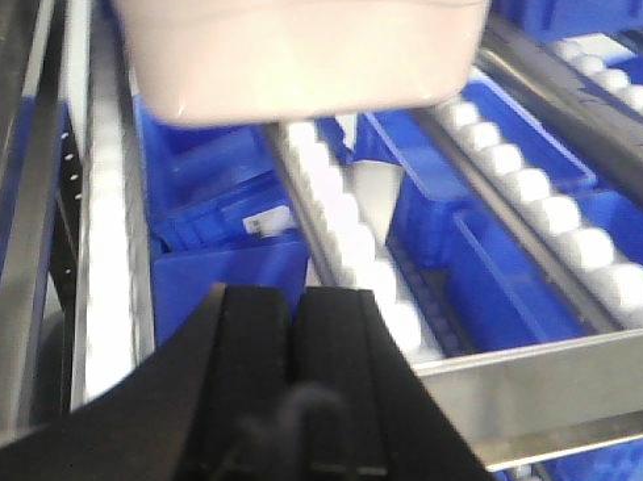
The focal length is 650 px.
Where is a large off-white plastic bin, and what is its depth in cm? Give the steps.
Pixel: (264, 16)
Edges: (122, 15), (484, 15)
Size in the image = 484 - 122 = 362 px
Actual size ≈ 26.1 cm
Depth = focal length * actual size / size in the image = 650 * 26.1 / 362 = 46.9 cm
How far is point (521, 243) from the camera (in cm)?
43.0
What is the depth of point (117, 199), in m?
0.425
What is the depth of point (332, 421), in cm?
8.1
